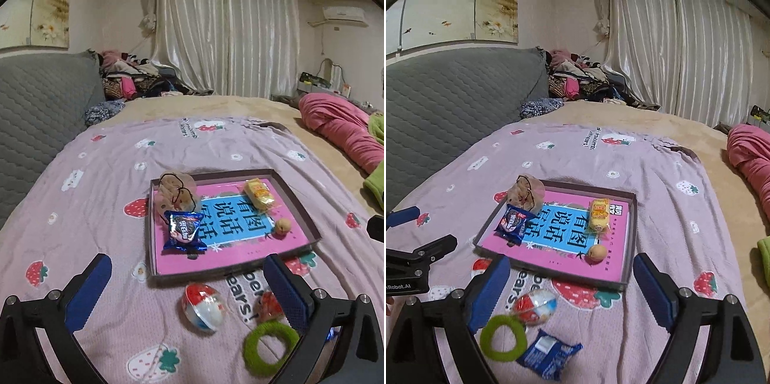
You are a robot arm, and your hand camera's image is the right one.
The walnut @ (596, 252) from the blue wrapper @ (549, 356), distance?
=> It's about 187mm.
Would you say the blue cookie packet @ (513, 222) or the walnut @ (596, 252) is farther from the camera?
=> The blue cookie packet.
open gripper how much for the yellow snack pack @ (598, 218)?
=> My estimate is 41mm.
